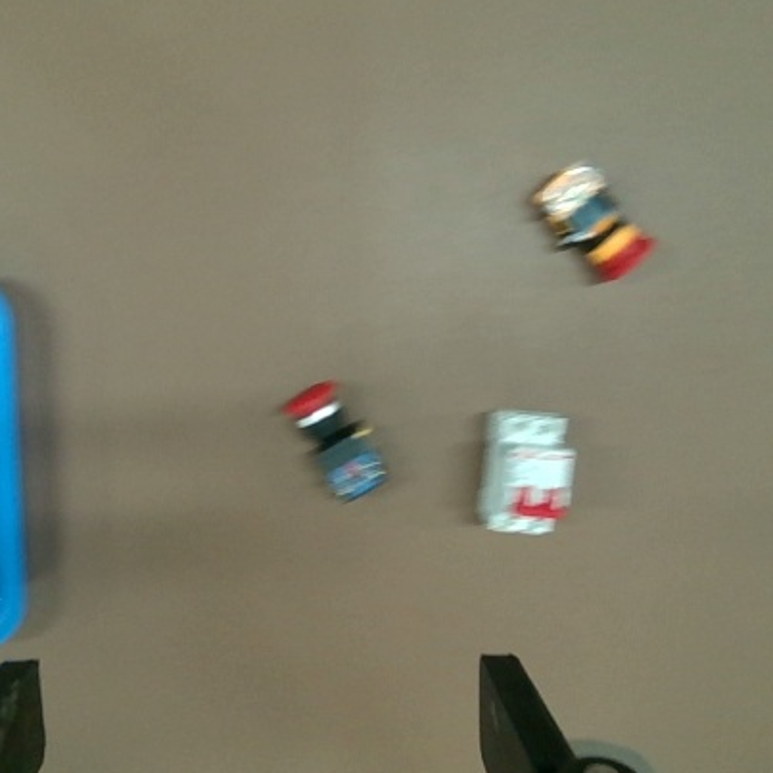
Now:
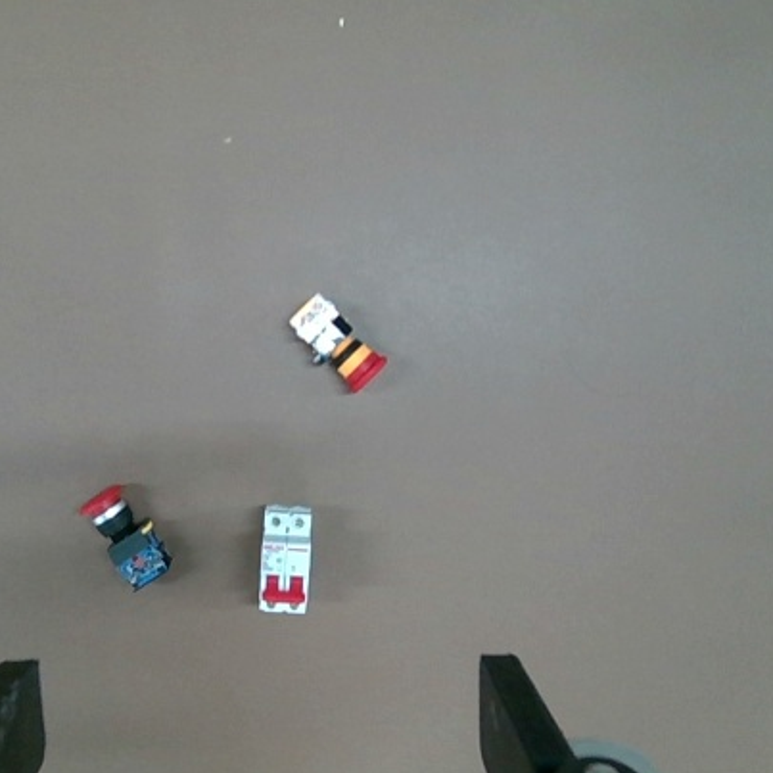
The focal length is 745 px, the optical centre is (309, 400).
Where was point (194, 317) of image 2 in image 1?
[424, 188]
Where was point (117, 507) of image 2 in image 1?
[330, 408]
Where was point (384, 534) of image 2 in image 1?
[630, 448]
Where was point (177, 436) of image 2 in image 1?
[397, 327]
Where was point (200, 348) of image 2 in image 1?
[429, 224]
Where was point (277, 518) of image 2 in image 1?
[520, 423]
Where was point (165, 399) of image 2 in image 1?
[386, 284]
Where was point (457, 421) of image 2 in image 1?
[725, 319]
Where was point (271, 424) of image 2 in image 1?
[507, 317]
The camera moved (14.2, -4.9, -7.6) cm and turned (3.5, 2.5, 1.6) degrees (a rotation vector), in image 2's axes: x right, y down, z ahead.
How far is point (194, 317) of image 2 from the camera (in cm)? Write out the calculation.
Match in image 1: (424, 188)
Lens distortion: small
Corrected for the turn = (424, 188) rotated by (-3.5, -2.5, -1.6) degrees = (384, 235)
Disparity in x = 384 - 194 = 190 px
Pixels from centre = 384 - 309 = 75 px
Depth = (focal length * move right - pixels from centre * move ahead) / disparity = (745 * 14.2 - 75 * (-7.6)) / 190 = (10579 - (-570)) / 190 = 11149 / 190 = 58.7 cm
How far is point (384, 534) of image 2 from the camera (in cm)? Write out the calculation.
Match in image 1: (630, 448)
Lens distortion: small
Corrected for the turn = (630, 448) rotated by (-3.5, -2.5, -1.6) degrees = (596, 484)
Disparity in x = 596 - 384 = 212 px
Pixels from centre = 596 - 309 = 287 px
Depth = (focal length * move right - pixels from centre * move ahead) / disparity = (745 * 14.2 - 287 * (-7.6)) / 212 = (10579 - (-2181.2)) / 212 = 12760.2 / 212 = 60.2 cm
